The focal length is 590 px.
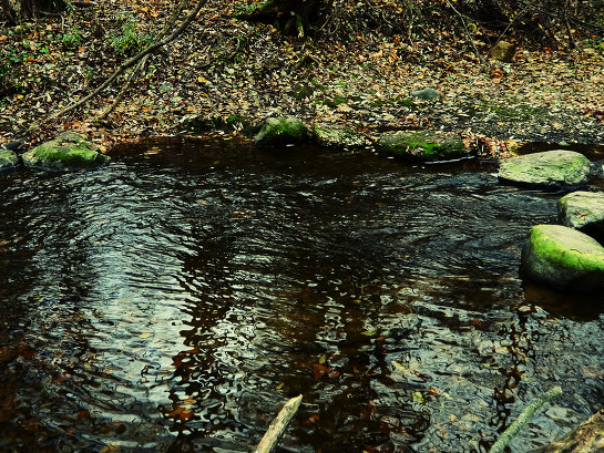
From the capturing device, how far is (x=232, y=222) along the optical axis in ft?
21.1

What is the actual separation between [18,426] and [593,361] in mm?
3876

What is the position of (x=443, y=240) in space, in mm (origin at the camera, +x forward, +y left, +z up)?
(6070, -1395, -128)

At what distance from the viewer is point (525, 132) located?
9.24m

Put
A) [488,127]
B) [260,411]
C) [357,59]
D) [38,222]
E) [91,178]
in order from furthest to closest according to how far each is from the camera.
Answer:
[357,59]
[488,127]
[91,178]
[38,222]
[260,411]

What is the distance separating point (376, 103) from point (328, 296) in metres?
6.06

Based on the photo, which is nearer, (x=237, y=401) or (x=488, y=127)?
(x=237, y=401)

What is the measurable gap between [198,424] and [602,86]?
1071cm

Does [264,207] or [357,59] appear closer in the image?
[264,207]

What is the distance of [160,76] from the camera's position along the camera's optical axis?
1035 cm

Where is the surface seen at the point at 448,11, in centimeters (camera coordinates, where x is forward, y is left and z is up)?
(1351, -329, 494)

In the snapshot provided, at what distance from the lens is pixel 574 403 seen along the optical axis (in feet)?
13.1

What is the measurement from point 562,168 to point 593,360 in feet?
11.8

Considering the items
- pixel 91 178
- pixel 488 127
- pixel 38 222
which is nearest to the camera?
pixel 38 222

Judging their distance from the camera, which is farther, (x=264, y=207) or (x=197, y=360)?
(x=264, y=207)

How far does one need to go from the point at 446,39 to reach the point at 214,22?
17.3 ft

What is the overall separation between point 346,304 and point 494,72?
886 centimetres

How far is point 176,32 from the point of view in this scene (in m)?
3.55

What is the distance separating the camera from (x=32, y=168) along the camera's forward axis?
7944 mm

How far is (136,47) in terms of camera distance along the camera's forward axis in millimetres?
10538

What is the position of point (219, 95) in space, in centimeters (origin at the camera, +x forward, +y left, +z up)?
(1019, 148, 233)

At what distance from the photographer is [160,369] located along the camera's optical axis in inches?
164

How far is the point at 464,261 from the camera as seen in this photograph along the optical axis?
5.68 m
